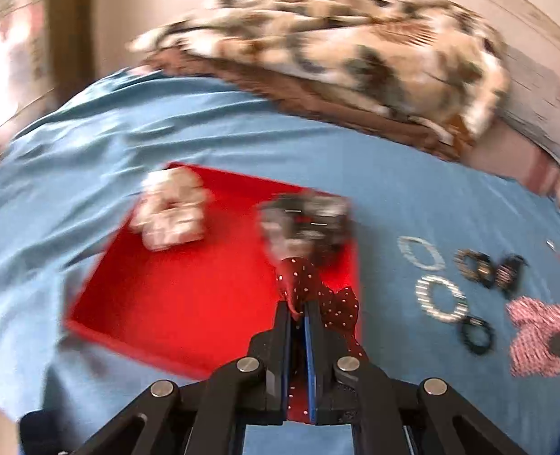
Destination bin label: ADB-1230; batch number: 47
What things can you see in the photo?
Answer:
There is a red box, some scrunchies, several small rings, a folded patterned blanket, a blue sheet and a black gripper.
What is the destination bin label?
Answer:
ADB-1230
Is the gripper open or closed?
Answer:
The gripper is closed.
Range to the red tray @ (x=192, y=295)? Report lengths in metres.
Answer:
0.241 m
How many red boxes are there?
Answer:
One red box
